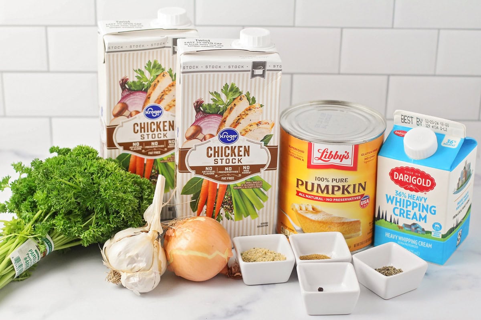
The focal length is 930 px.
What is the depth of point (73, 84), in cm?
106.9
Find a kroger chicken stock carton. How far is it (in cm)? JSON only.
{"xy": [141, 93], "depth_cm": 90.0}
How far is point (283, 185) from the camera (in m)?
0.905
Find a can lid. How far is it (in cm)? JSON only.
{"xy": [332, 122], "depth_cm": 90.1}
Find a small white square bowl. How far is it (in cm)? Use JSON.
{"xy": [389, 259], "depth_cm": 87.1}
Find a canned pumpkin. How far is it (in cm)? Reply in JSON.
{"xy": [330, 170], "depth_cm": 86.4}
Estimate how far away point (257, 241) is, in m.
0.875
